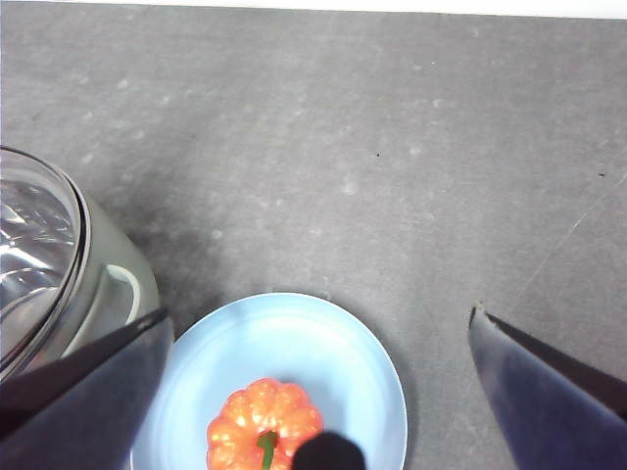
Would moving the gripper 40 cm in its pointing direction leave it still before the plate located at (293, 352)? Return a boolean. False
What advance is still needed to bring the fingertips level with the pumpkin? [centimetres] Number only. 10.6
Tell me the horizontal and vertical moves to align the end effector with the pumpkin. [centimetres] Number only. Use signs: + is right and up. (-3.8, -14.4)
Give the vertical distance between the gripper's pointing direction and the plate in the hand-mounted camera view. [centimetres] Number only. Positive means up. -15.3
